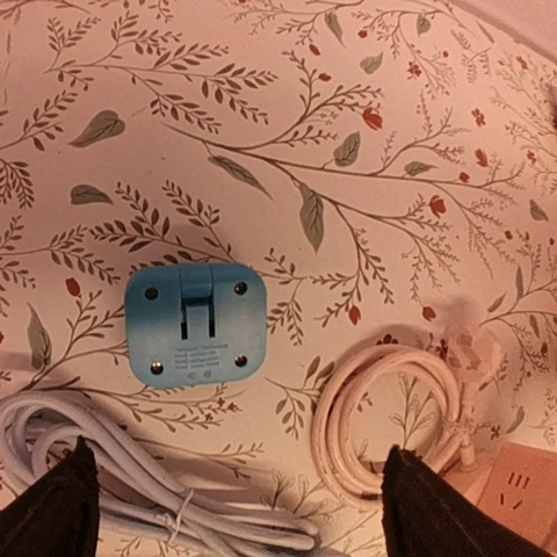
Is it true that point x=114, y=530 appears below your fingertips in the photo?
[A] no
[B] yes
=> B
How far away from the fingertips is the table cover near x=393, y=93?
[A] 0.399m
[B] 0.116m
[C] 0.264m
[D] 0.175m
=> C
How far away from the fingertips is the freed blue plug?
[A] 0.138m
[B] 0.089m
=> B
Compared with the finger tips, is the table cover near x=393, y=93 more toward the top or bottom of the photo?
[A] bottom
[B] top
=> B
